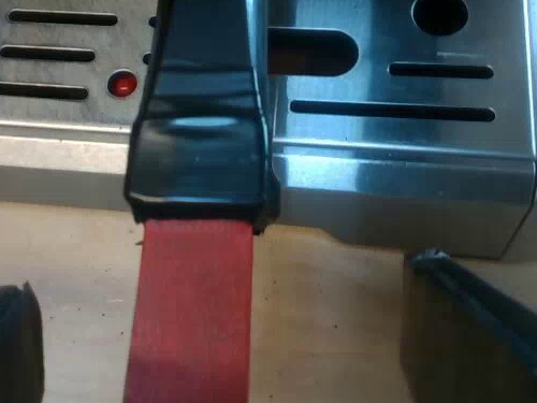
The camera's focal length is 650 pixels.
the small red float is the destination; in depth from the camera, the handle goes farther
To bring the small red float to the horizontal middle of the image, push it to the right.
